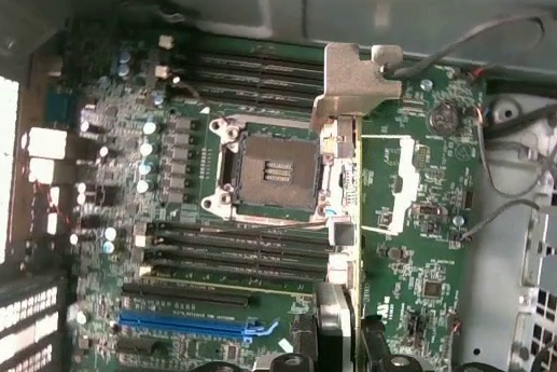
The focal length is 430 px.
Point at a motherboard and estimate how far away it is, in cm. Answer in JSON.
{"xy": [220, 208], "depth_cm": 30.3}
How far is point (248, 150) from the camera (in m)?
0.302
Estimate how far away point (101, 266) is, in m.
0.305
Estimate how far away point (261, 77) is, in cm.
30.1
